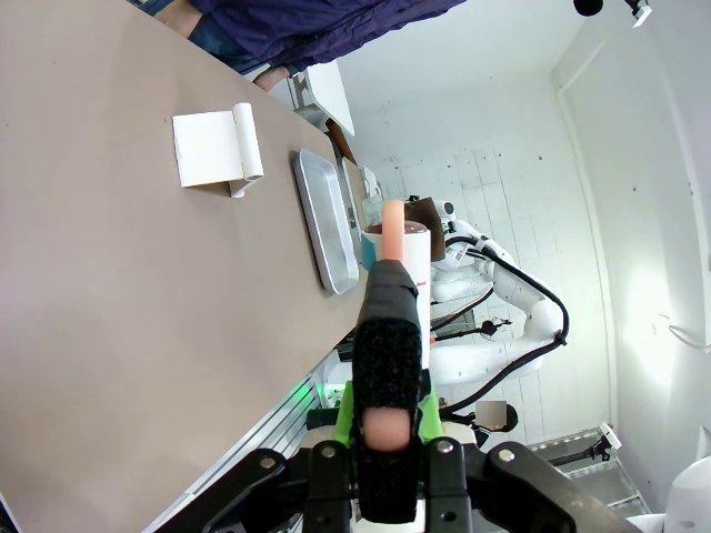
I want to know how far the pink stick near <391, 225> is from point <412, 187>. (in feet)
12.5
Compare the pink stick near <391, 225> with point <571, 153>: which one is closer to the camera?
pink stick near <391, 225>
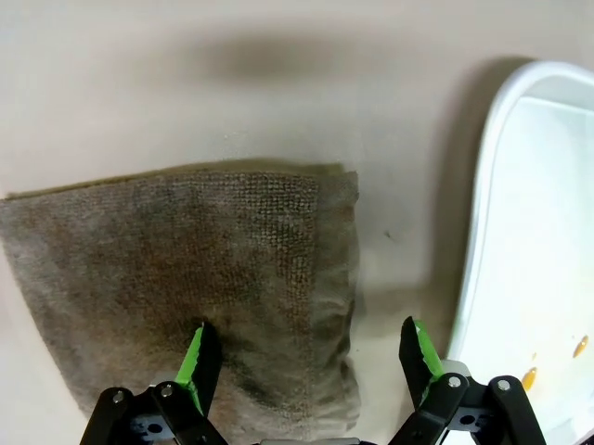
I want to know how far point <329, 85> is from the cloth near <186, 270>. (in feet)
0.3
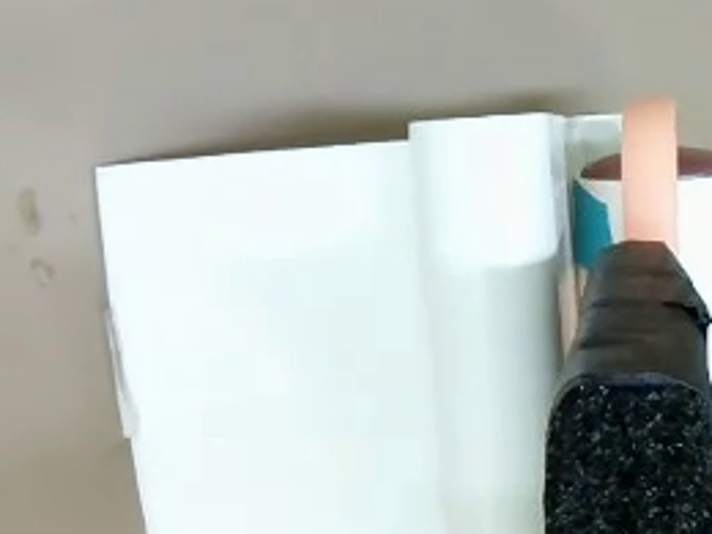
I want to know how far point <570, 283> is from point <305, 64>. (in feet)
0.3
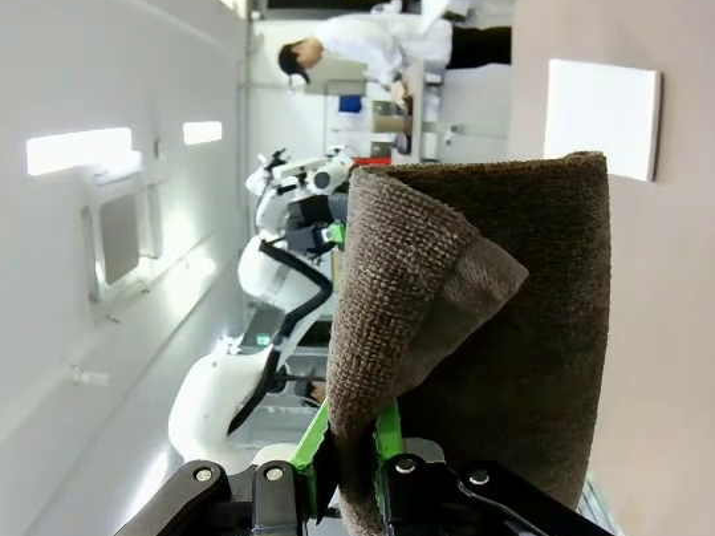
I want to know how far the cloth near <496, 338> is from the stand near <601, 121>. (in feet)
1.2
